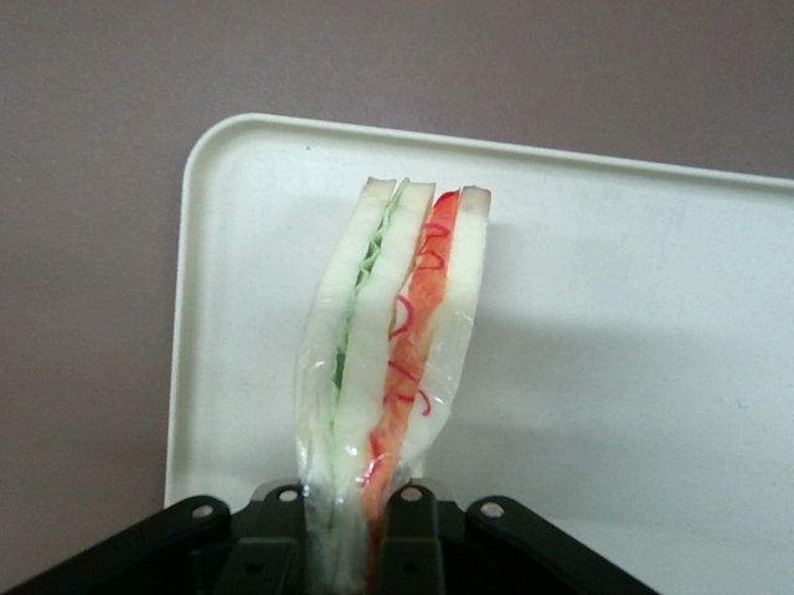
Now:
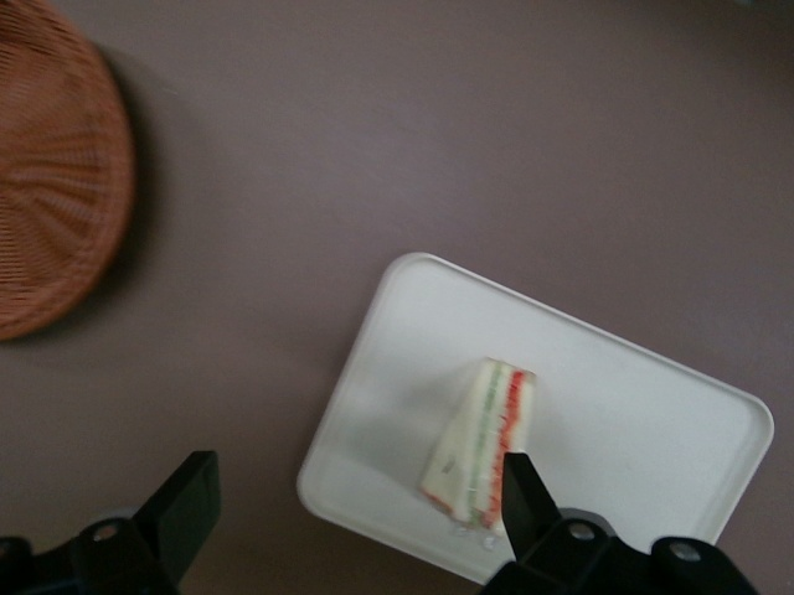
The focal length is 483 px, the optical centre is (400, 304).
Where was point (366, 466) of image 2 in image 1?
hidden
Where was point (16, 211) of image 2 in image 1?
out of view
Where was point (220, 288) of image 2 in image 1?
out of view
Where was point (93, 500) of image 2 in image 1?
out of view
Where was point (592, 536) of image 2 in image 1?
on the gripper
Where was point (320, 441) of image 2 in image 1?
hidden
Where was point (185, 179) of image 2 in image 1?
out of view
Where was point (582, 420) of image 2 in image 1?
[631, 347]
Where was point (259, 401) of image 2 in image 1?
[71, 465]
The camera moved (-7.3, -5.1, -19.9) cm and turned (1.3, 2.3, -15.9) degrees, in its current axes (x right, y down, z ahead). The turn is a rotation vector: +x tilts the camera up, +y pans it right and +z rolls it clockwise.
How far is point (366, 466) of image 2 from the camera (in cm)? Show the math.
In image 1: hidden, so can't triangulate
Depth by eye ~ 44.6 cm
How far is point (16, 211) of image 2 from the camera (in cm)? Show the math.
In image 1: out of view, so can't triangulate
Depth by eye ~ 42.0 cm
